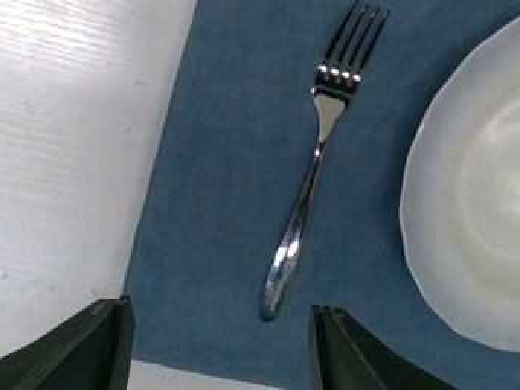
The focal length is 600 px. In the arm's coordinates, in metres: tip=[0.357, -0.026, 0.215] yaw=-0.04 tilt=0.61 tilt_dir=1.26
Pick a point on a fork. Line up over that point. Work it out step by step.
Fork: pixel (340, 67)
Spot straight below the gripper: (169, 177)
Error right in the picture: about 0.095 m
Error up in the picture: about 0.059 m
Picture right, in the arm's axes = (cos(yaw), sin(yaw)) = (cos(-0.04), sin(-0.04)) = (0.999, -0.040)
Picture up, in the arm's axes = (-sin(yaw), cos(yaw)) = (0.040, 0.999)
Move = error right * picture right + error up * picture up = 0.095 * (0.999, -0.040) + 0.059 * (0.040, 0.999) = (0.097, 0.055) m
New position = tip + move = (0.357, -0.026) + (0.097, 0.055) = (0.454, 0.029) m
Length of the move = sqrt(0.097^2 + 0.055^2) = 0.112 m
Lined up already (within 0.02 m)? 0.112 >= 0.02, so no
